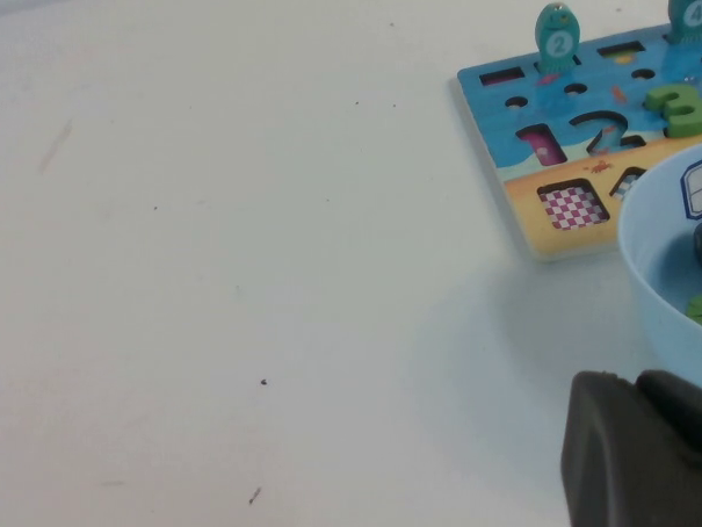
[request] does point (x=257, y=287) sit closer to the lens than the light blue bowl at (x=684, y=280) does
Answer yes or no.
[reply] no
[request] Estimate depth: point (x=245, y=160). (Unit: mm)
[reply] The depth is 433 millimetres.
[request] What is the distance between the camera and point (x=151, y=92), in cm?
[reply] Its depth is about 50.9 centimetres.
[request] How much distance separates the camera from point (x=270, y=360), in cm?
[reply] The camera is 31.3 centimetres from point (x=270, y=360).
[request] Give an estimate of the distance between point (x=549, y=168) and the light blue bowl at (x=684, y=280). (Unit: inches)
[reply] Just about 4.0 inches.
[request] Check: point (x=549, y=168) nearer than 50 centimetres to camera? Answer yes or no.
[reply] yes
